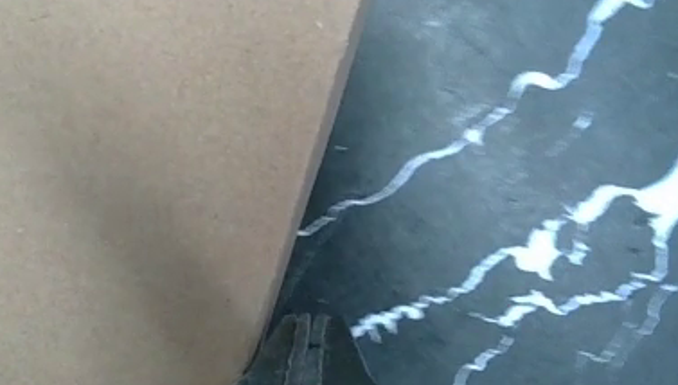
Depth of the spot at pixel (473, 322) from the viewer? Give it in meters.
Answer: 0.170
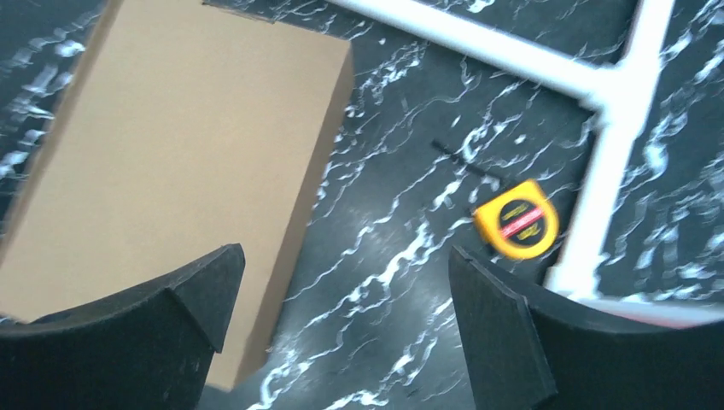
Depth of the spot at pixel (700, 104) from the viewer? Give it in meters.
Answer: 0.336
